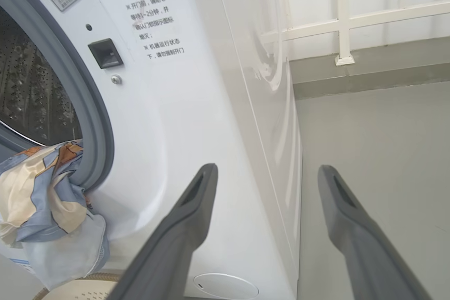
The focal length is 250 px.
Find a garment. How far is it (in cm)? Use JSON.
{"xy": [49, 225], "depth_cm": 28.2}
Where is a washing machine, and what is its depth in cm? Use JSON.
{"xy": [107, 43], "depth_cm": 19.8}
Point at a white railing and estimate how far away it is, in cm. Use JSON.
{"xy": [371, 19], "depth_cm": 84.3}
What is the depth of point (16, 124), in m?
0.42
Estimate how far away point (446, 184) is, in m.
0.56
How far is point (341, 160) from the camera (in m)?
0.69
